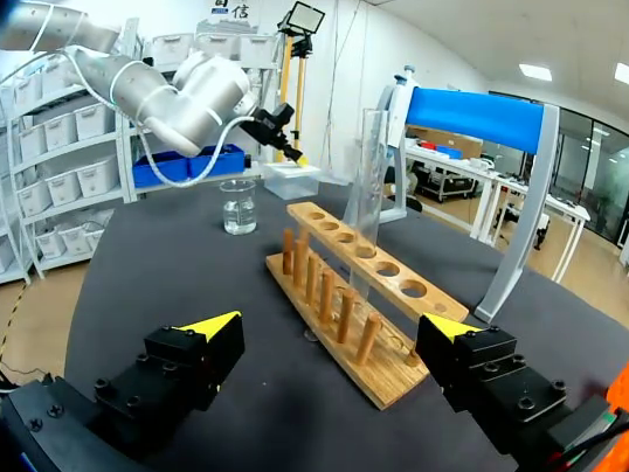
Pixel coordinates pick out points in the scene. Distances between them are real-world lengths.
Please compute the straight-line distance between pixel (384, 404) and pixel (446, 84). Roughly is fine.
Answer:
Around 461 cm
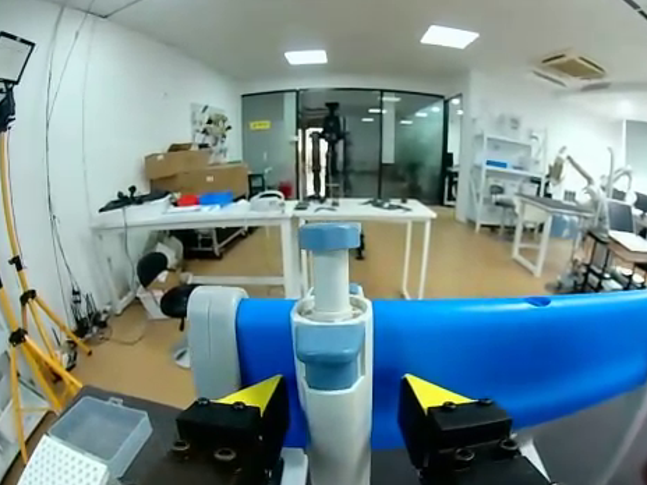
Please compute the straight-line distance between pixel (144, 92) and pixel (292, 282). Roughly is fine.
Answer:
Around 263 cm
